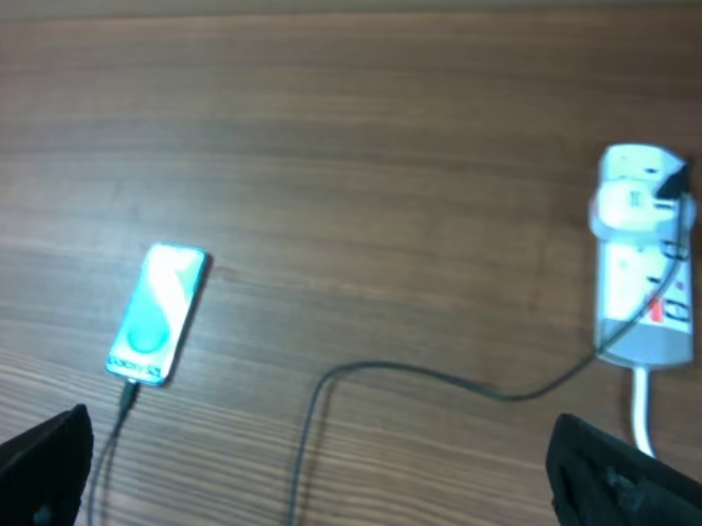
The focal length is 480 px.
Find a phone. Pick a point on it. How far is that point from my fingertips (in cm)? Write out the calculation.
Where the fingertips would meet: pixel (318, 435), depth: about 9.5 cm
Phone: pixel (157, 319), depth: about 48.6 cm
Forward = object depth - fingertip depth = 48.6 - 9.5 = 39.1 cm
Right of the fingertips: about -16.7 cm
Down from the fingertips: about 2.5 cm
Total distance = sqrt(forward^2 + right^2 + down^2) = sqrt(39.1^2 + (-16.7)^2 + 2.5^2) = 42.6 cm
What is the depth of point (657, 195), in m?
0.381
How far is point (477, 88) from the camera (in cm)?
52.8
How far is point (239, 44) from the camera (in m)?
0.630
